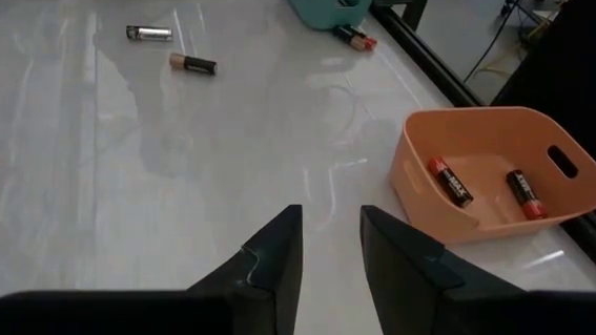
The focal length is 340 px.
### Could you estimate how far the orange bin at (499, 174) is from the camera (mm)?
~321 mm

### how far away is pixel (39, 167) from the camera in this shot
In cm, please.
~25.9 cm

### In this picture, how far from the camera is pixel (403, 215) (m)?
~0.283 m

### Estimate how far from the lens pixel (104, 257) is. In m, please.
~0.225 m

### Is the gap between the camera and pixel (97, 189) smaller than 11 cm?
no

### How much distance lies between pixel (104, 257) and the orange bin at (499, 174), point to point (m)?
~0.337 m

